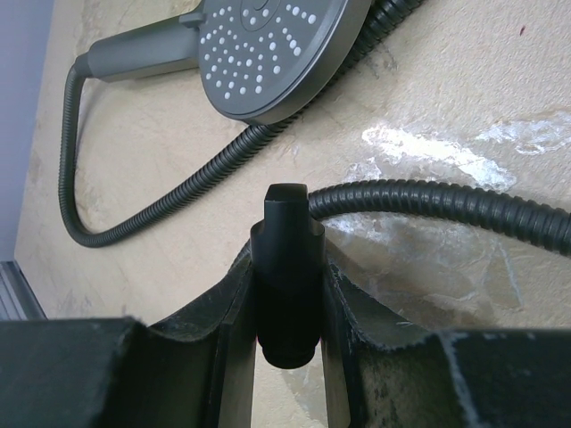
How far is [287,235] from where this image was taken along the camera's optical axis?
107mm

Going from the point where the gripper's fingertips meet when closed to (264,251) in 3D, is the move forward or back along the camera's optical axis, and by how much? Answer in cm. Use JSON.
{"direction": "back", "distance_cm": 3.8}

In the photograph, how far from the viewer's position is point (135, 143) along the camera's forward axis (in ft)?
0.971

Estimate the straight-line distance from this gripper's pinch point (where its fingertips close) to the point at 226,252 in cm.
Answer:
8.0

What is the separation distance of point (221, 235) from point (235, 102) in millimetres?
87

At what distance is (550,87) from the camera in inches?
4.63

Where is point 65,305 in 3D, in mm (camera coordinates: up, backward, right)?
(-95, -386, -252)

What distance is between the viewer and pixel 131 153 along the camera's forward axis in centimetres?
30.0

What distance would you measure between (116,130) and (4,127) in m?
0.289

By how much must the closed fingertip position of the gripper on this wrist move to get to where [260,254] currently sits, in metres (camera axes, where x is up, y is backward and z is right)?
(0.007, 0.037, -0.009)

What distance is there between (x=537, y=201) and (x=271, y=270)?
9.3cm

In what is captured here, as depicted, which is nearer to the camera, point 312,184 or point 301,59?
point 301,59

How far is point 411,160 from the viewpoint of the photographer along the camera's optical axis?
147mm

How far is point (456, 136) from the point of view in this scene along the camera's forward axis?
0.136 meters

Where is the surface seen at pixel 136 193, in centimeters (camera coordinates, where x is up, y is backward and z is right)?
(2.1, -29.2, -13.1)

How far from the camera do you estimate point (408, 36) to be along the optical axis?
0.489ft

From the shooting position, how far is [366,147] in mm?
160

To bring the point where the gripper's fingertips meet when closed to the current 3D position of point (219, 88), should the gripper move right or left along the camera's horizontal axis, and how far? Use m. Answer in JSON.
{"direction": "left", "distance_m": 0.036}

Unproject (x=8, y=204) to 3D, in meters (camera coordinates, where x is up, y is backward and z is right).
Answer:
(0.022, -0.518, -0.425)

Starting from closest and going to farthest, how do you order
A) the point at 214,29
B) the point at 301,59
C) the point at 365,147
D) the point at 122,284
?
the point at 301,59 < the point at 365,147 < the point at 214,29 < the point at 122,284

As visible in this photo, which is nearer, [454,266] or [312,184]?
[454,266]

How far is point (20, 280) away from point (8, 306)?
0.044 meters

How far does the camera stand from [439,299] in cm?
13.8

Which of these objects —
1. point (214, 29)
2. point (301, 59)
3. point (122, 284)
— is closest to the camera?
point (301, 59)

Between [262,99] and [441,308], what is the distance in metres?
0.115

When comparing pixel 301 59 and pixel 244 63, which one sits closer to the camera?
pixel 301 59

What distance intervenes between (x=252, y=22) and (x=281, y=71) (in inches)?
1.53
